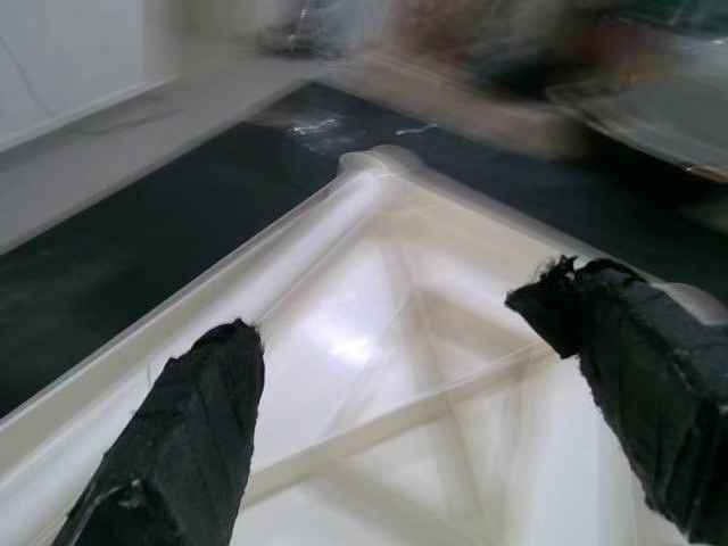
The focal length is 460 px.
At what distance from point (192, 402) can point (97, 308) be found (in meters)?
0.264

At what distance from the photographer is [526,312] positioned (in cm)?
10.0

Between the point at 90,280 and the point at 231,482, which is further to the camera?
the point at 90,280

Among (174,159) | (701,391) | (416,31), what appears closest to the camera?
(701,391)

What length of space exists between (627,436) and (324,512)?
0.194 m

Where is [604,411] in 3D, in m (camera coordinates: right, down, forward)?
(0.045, 0.027, 0.086)

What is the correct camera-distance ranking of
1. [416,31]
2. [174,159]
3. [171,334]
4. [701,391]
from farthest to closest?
[416,31]
[174,159]
[171,334]
[701,391]

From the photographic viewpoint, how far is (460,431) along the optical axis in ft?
0.965

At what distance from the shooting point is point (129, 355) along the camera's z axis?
247mm

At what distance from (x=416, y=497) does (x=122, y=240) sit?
0.275 meters

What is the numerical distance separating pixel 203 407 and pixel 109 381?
194 mm

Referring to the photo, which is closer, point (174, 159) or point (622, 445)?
point (622, 445)

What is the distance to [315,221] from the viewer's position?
425 mm

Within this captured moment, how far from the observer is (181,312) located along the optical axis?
0.273 meters

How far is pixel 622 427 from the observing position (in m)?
0.080

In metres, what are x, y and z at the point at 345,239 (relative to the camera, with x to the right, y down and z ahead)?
(-0.019, -0.025, 0.419)

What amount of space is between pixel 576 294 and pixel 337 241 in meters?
0.328

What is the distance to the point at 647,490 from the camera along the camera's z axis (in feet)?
0.245

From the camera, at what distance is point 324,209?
445 mm

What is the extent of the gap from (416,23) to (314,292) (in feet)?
2.834

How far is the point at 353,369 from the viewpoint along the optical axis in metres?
0.306

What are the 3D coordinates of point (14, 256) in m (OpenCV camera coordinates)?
(-0.235, -0.007, 0.305)
